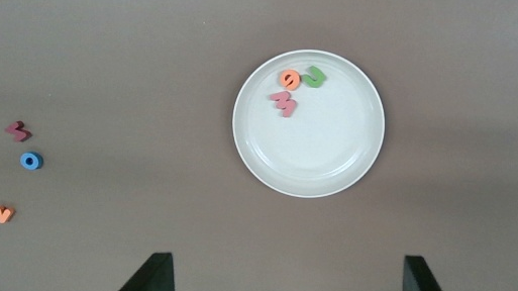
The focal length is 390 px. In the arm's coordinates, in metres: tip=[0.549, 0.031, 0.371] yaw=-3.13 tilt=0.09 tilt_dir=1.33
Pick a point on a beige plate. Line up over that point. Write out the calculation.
Beige plate: pixel (315, 151)
Where the gripper would land: (312, 111)
Offset right in the picture ≈ 0.003 m
Offset up in the picture ≈ -0.056 m
Picture right, in the arm's axes = (cos(yaw), sin(yaw)) = (cos(-3.13), sin(-3.13)) = (-1.000, -0.012)
Picture up, in the arm's axes = (-sin(yaw), cos(yaw)) = (0.012, -1.000)
Move = offset right × picture right + offset up × picture up = 0.003 × (-1.000, -0.012) + (-0.056) × (0.012, -1.000) = (-0.004, 0.056) m
Target = tip + move = (0.549, 0.031) + (-0.004, 0.056) = (0.545, 0.087) m
Length of the move = √((-0.004)² + 0.056²) = 0.056 m
Lined up already (within 0.02 m)? 0.056 ≥ 0.02, so no
